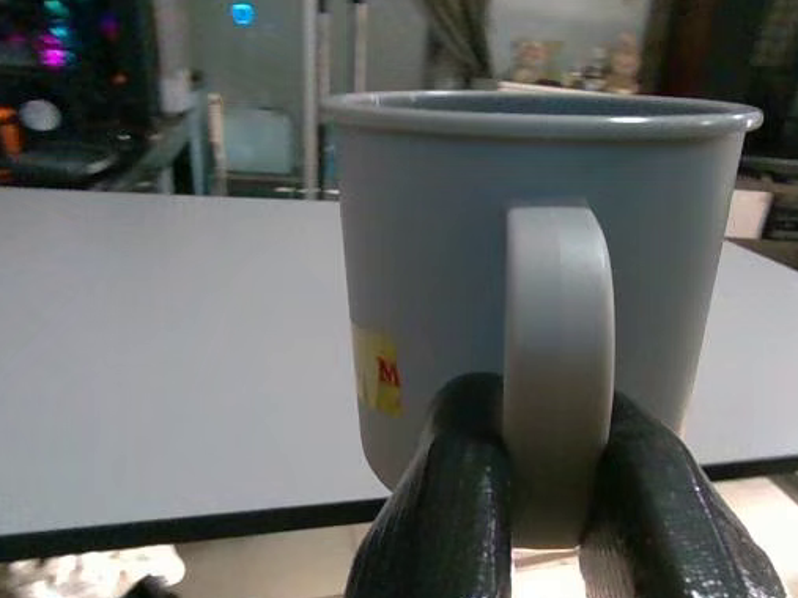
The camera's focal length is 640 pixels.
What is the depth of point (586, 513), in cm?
8.1
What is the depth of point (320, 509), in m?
0.29
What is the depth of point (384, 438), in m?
0.14
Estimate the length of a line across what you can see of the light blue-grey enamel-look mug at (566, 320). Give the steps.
Physical size ≈ 7.3 cm
Edge pixels: (350, 314), (704, 324)
Size in the image = √((704 - 350)² + (324 - 314)²) = 354 px
